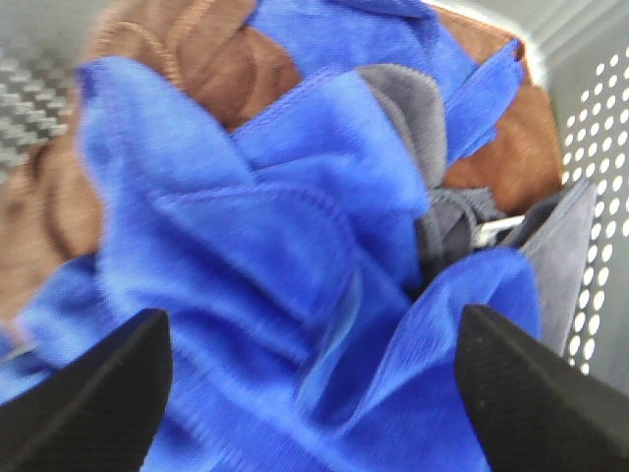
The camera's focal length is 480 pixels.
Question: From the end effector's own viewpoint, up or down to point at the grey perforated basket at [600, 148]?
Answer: Up

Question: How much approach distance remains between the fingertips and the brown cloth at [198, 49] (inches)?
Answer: 5.7 inches

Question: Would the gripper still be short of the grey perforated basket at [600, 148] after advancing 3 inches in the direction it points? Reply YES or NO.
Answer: YES

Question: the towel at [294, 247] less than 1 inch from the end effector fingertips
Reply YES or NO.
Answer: NO

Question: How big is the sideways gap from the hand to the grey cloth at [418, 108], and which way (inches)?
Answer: Right by 2.2 inches

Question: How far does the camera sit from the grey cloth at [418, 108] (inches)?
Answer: 9.6 inches

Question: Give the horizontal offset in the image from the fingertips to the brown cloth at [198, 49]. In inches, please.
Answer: Left by 2.1 inches

